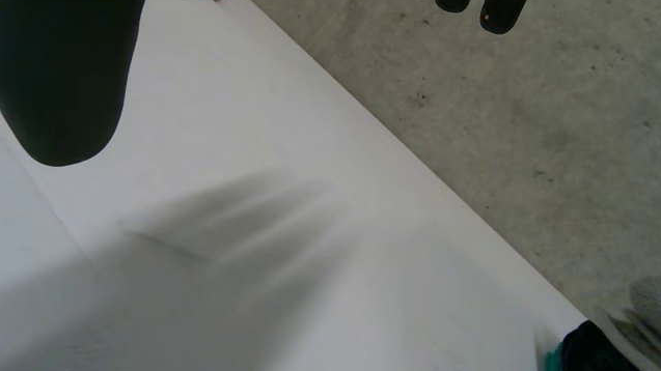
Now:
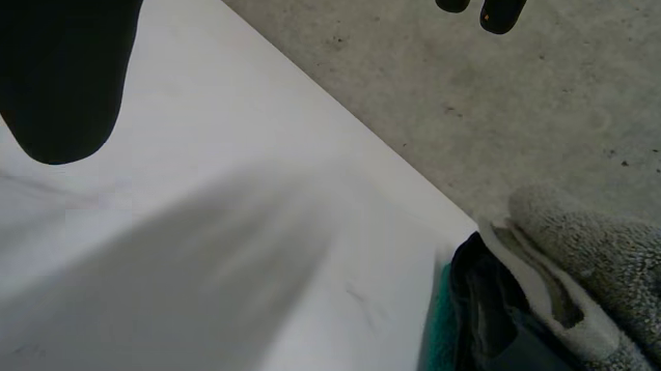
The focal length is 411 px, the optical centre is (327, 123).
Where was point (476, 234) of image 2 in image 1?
[590, 324]
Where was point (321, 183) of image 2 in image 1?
[416, 251]
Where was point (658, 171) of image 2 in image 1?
out of view
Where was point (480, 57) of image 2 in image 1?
[575, 121]
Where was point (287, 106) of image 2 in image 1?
[376, 164]
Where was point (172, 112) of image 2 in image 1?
[281, 172]
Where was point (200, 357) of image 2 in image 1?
out of view
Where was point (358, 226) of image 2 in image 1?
[456, 301]
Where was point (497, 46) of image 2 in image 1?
[593, 110]
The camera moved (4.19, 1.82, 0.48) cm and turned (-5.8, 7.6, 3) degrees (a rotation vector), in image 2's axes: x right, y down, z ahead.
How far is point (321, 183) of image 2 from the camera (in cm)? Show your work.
Same point in image 1: (416, 251)
Lens distortion: small
Without the rotation = (416, 251) rotated by (5.8, -7.6, -3) degrees = (364, 201)
Parallax in x = 364 - 321 = 43 px
Pixels from centre = 364 - 327 = 37 px
Depth = (focal length * move right - pixels from centre * move ahead) / parallax = (411 * 4.19 - 37 * 0.48) / 43 = (1722.09 - 17.76) / 43 = 1704.33 / 43 = 39.6 cm
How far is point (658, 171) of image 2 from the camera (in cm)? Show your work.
Same point in image 1: out of view, so can't triangulate
Depth: about 56.6 cm
